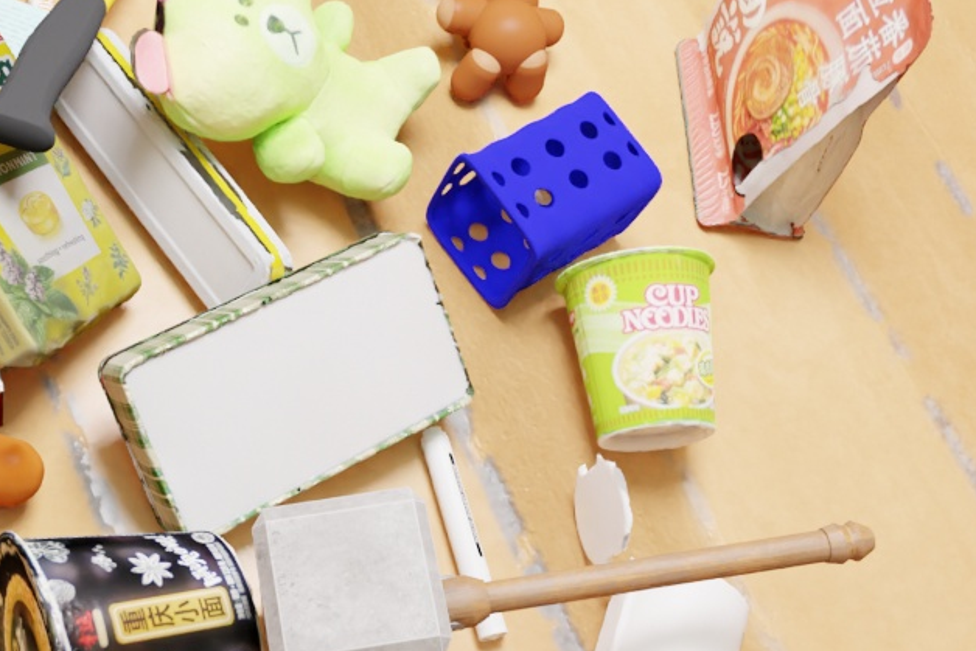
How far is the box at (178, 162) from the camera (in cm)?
87.8
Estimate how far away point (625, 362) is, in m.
0.828
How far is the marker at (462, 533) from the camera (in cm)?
84.3
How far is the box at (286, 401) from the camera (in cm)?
81.9
